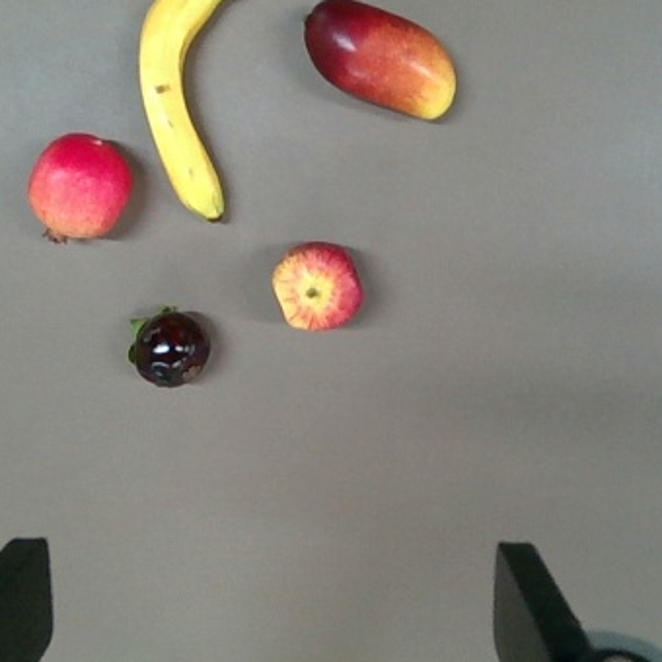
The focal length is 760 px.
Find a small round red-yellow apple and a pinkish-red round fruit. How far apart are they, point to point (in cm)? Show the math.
Small round red-yellow apple: at (316, 279), depth ~ 55.7 cm
Pinkish-red round fruit: at (82, 176), depth ~ 55.6 cm
Offset across the image ~ 18.9 cm
Depth offset = 55.7 - 55.6 = 0.1 cm
Straight-line distance = sqrt(offset across the image**2 + depth offset**2) = sqrt(18.9**2 + 0.1**2) = 18.9 cm
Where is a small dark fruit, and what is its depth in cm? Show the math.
Location: (168, 351)
Opposite edges: (136, 363), (203, 329)
Apparent size = sqrt((203 - 136)**2 + (363 - 329)**2) = 75 px
Physical size ~ 5.9 cm
Distance from the camera = focal length * physical size / apparent size = 760 * 5.9 / 75 = 59.8 cm
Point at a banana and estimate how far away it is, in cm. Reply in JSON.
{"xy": [182, 10], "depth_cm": 56.2}
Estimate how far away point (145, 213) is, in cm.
61.9
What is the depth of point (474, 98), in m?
0.592
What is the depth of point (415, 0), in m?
0.582
